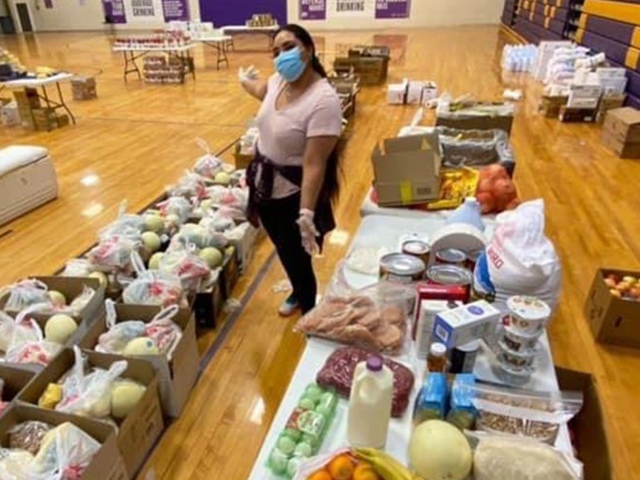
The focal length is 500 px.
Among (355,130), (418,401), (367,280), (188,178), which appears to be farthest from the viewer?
(355,130)

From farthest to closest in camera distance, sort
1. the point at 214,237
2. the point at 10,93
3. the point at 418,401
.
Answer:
the point at 10,93 → the point at 214,237 → the point at 418,401

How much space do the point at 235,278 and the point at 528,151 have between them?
375 centimetres

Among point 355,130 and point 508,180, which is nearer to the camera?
point 508,180

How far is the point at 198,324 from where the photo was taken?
268 cm

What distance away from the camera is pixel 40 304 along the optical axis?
219cm

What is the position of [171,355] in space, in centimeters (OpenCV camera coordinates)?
(-63, 49, 203)

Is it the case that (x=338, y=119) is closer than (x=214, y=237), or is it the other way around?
(x=338, y=119)

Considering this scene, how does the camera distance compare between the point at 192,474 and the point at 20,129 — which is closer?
the point at 192,474

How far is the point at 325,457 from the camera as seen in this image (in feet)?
3.26

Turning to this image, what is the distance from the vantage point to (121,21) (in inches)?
728

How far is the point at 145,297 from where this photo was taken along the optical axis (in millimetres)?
2291

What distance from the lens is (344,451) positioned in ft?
3.32

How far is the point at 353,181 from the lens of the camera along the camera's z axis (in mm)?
4682

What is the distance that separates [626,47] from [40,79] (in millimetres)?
6925

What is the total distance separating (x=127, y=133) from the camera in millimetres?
6103

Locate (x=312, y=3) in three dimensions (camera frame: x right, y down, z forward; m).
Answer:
(-0.33, -7.63, 16.68)

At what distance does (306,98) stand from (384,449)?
135 centimetres

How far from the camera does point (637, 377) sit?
94.8 inches

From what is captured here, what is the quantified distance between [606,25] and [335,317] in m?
7.33

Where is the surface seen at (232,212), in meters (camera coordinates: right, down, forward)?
(-0.60, -0.18, 3.34)

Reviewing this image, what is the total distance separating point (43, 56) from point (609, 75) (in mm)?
12713

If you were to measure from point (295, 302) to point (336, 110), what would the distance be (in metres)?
1.21
